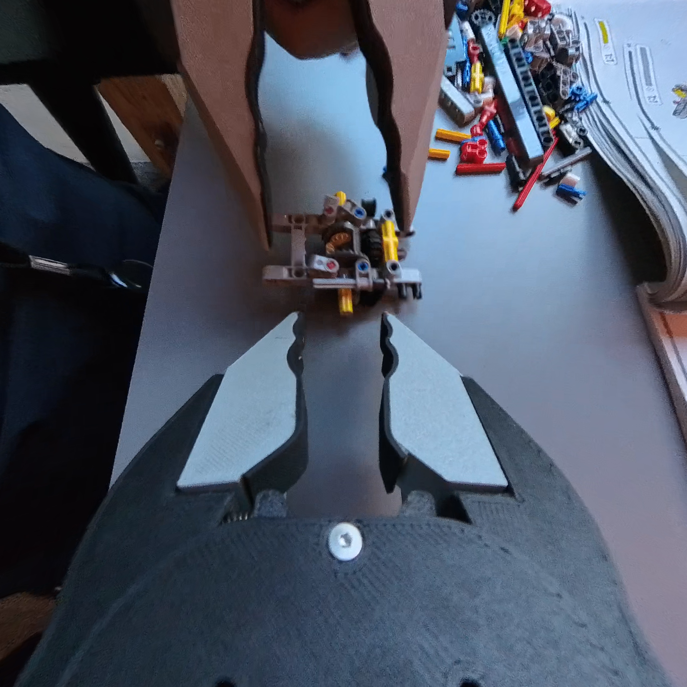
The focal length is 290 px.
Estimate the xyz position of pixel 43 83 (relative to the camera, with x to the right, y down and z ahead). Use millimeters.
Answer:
(-279, -241, 268)

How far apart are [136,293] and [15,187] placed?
7.3cm

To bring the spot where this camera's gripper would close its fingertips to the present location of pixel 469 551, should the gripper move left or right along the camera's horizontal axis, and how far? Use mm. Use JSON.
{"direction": "right", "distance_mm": 22}

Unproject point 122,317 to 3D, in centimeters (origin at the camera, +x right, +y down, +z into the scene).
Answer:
(-14.4, -1.7, 18.9)

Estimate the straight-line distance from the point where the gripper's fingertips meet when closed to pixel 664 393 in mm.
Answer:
175

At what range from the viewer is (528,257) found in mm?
174

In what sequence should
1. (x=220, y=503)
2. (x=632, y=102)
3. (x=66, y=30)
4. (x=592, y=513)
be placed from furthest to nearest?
(x=66, y=30), (x=632, y=102), (x=592, y=513), (x=220, y=503)

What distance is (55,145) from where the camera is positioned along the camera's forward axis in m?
1.038

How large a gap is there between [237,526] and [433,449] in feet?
0.150

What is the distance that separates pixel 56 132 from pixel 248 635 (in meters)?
1.656

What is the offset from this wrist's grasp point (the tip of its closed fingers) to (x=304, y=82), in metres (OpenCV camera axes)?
(-0.028, -0.177, 0.058)

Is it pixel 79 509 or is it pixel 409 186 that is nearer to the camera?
pixel 409 186

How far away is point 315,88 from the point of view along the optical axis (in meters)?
0.209

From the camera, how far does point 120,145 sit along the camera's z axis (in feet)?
1.172

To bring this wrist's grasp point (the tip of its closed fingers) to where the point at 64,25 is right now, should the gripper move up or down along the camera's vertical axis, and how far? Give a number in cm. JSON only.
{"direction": "up", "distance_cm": 24.1}

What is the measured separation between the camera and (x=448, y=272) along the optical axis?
172mm

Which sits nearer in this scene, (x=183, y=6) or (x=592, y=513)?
(x=183, y=6)

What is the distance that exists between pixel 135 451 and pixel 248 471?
0.121 metres

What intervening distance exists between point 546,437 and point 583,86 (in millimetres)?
247

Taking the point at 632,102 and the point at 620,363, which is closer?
the point at 620,363

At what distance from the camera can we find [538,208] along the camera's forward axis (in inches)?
7.19

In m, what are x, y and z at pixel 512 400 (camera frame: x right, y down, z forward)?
(0.090, 0.030, 0.153)

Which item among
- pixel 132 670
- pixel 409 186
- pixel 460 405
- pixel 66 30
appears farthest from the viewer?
pixel 66 30

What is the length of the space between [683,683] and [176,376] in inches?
10.60

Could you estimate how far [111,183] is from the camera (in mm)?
237

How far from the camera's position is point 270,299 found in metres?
0.168

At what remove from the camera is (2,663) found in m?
0.261
